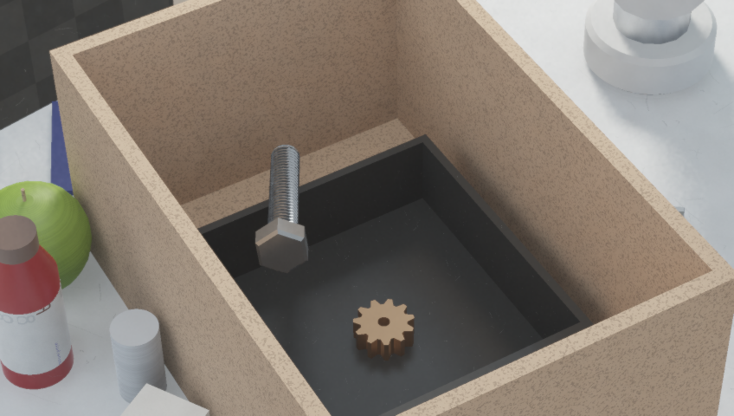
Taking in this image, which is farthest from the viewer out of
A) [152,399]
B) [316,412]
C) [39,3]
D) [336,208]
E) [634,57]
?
[39,3]

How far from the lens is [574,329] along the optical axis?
129.2 centimetres

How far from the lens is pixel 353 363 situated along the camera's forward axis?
134.7cm

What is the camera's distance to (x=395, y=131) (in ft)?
4.941

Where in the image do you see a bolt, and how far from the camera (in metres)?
(283, 215), 1.329 metres

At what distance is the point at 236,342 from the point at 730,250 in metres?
0.406

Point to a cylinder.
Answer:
(137, 352)

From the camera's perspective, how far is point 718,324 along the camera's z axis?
3.919ft

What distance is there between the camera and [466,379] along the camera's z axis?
1.266 m

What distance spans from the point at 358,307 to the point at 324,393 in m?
0.077

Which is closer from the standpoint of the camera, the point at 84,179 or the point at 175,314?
the point at 175,314

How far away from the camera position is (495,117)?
1362mm

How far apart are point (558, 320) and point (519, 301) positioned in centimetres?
5.0

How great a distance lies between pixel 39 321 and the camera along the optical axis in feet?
4.267

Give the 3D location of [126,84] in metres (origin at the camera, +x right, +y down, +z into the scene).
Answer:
(-0.157, -0.081, 1.357)

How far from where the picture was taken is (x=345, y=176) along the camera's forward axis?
1.395 m

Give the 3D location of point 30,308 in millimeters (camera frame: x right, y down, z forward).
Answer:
(-210, 63, 1290)

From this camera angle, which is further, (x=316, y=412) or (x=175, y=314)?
(x=175, y=314)

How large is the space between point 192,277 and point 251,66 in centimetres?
23.8
